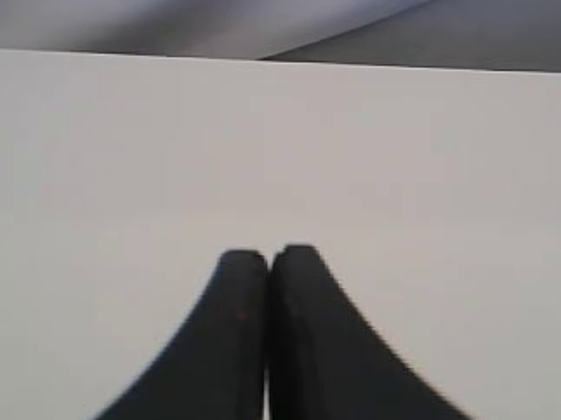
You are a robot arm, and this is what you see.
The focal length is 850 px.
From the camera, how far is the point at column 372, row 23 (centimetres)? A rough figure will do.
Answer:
The point at column 372, row 23 sits about 94 cm away.
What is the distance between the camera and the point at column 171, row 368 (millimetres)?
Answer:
About 85 mm from the camera.
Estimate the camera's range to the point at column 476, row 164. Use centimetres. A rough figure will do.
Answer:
Depth: 56 cm.
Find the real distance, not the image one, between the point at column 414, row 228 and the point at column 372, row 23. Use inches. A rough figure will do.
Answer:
Roughly 20 in in a straight line.
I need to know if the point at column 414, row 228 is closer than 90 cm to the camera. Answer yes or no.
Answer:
Yes.
